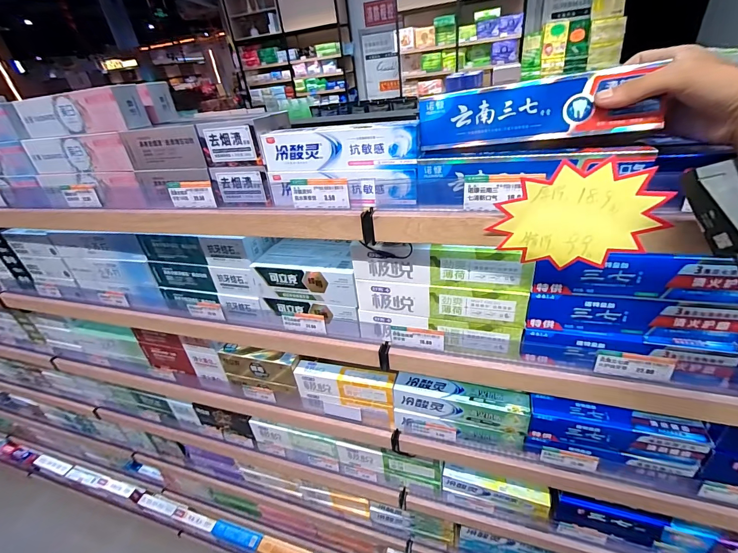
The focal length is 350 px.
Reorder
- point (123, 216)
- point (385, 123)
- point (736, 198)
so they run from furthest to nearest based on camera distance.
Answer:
1. point (123, 216)
2. point (385, 123)
3. point (736, 198)

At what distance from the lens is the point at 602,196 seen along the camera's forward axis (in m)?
0.329

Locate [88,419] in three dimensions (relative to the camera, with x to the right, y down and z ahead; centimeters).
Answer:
(-98.4, 50.2, 121.9)

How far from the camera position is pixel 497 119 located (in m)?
0.362

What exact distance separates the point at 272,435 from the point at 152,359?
0.340 m

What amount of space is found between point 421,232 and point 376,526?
91.4 cm

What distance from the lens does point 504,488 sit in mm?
691

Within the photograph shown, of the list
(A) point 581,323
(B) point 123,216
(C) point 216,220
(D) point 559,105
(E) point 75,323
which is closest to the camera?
(D) point 559,105

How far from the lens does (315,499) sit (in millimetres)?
1003

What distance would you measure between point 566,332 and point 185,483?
1448mm

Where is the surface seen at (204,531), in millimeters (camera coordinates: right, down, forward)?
(-663, 1029, 1403)

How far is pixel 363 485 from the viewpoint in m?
0.860

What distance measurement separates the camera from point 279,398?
742 millimetres

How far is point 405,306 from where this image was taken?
50.6 centimetres

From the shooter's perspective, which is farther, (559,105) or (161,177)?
(161,177)

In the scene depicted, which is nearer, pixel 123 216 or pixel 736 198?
pixel 736 198

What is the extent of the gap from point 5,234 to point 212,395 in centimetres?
55.6

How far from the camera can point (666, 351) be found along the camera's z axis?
42.4 centimetres

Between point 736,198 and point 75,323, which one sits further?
point 75,323

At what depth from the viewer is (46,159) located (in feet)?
1.950

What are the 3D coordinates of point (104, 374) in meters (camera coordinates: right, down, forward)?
(-0.753, 0.280, 0.991)

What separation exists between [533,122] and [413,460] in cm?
66.2

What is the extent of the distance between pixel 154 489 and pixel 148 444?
49.8 centimetres
